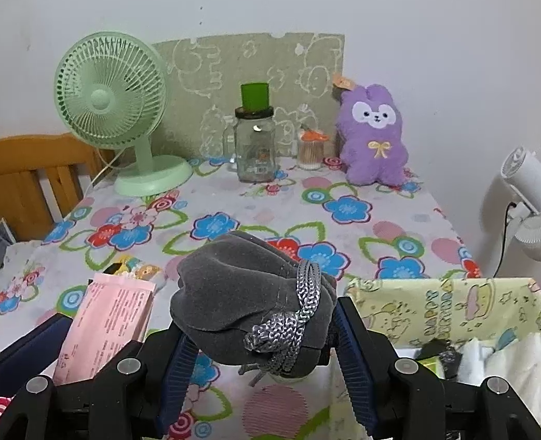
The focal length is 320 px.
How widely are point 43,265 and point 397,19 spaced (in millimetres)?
818

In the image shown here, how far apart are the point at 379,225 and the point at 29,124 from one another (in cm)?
91.7

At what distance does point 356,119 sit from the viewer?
1.921ft

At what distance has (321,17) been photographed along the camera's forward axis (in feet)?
1.843

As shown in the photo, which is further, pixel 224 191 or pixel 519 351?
pixel 224 191

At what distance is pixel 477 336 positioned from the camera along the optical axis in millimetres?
256

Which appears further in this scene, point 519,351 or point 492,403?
point 519,351

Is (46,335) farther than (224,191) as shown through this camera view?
No

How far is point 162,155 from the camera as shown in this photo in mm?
744

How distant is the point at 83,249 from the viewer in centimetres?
44.9

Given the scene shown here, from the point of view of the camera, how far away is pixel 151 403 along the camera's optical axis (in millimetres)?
67

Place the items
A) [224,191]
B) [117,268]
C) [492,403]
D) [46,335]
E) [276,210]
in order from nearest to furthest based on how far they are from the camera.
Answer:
[492,403]
[46,335]
[117,268]
[276,210]
[224,191]

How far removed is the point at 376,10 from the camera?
0.541 m

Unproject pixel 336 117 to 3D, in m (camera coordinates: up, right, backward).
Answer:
(0.211, 0.136, -0.625)

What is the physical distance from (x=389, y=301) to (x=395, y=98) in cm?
55.3

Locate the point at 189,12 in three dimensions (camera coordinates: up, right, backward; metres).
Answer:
(0.440, -0.171, -0.561)

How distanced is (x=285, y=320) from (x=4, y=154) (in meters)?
1.031

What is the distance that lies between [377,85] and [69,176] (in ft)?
2.627

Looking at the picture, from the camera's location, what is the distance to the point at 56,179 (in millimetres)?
749

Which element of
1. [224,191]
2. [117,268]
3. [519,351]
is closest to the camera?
[519,351]

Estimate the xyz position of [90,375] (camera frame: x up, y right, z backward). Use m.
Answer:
(-0.066, -0.076, -0.109)

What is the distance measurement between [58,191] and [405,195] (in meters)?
0.882

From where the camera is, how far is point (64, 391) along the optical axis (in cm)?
6.3
